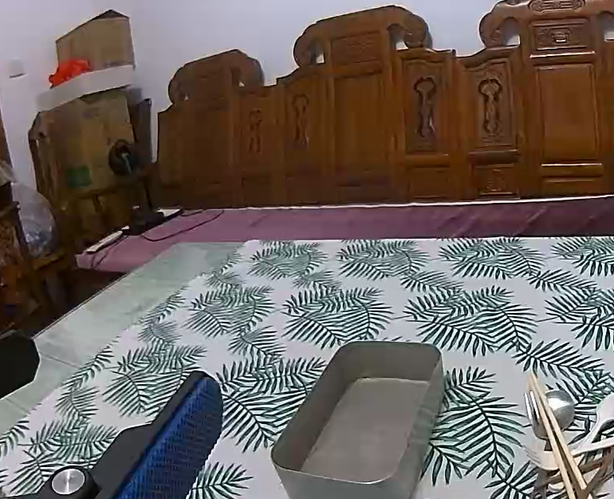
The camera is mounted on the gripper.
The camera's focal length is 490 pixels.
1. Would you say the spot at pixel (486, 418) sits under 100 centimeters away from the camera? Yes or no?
Yes.
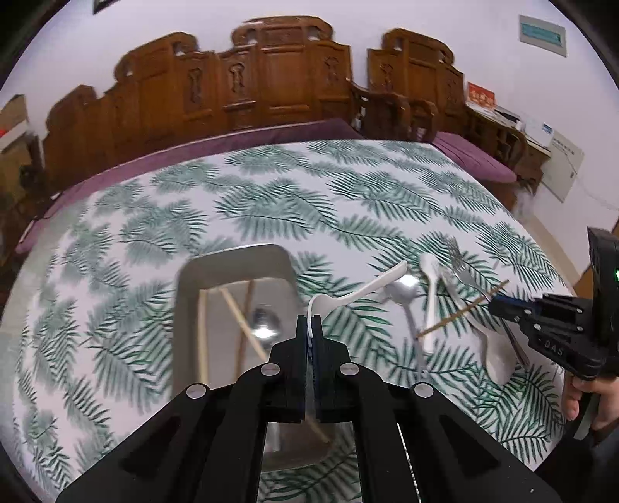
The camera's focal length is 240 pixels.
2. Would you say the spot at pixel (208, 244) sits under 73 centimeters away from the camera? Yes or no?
Yes.
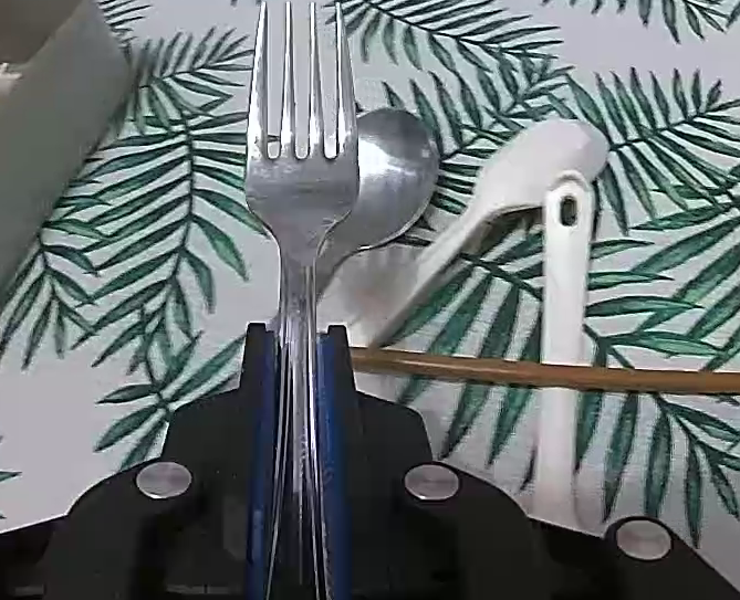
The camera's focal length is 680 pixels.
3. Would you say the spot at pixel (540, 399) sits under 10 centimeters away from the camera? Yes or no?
No.
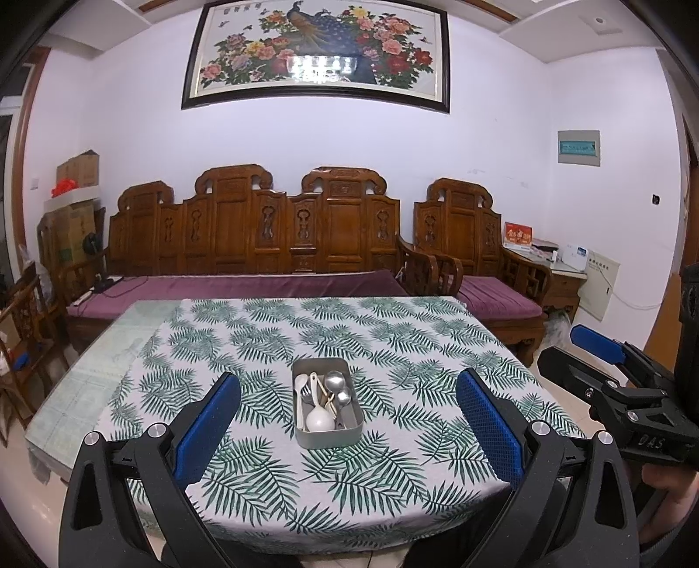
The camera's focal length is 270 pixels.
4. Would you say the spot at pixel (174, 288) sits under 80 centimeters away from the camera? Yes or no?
No.
